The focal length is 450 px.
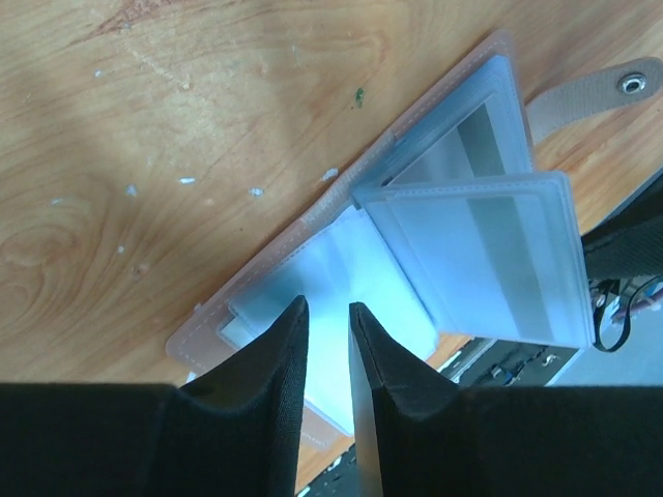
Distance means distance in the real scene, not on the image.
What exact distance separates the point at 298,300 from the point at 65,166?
0.07 metres

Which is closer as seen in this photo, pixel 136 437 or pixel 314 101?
pixel 136 437

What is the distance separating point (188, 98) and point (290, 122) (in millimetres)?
31

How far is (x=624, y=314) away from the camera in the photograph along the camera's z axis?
1.090 feet

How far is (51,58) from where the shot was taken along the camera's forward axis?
0.09 m

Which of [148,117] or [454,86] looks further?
[454,86]

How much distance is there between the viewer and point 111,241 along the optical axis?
115mm

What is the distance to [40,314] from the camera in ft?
0.37

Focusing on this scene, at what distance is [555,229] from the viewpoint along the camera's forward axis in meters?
0.12

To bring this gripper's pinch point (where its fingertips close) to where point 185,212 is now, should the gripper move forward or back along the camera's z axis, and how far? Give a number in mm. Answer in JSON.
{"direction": "back", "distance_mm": 26}

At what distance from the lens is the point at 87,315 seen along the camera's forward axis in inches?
4.68

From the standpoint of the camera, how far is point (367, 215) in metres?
0.16

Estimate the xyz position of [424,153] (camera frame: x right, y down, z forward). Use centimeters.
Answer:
(3.1, -3.2, 15.1)

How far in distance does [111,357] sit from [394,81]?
0.399 ft

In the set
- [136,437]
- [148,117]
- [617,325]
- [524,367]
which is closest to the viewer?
[136,437]

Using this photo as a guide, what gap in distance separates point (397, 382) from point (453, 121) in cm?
10.3

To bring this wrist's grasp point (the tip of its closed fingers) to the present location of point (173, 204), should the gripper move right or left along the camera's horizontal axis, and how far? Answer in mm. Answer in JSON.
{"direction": "left", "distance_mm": 41}

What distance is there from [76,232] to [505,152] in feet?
0.48

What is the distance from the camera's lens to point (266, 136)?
12.8 centimetres

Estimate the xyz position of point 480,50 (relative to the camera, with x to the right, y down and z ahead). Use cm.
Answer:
(5.4, -7.2, 16.2)

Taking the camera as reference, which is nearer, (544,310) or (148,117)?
(148,117)

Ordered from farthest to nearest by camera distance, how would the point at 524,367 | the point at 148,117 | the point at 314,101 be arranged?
the point at 524,367 → the point at 314,101 → the point at 148,117

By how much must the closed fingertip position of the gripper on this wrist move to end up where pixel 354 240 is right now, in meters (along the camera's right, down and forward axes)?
(0.009, -0.023, 0.010)

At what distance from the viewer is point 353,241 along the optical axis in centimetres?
15.9

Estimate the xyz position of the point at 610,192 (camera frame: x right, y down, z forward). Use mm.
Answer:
(170, -34, 272)

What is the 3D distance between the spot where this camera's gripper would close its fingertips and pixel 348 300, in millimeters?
21
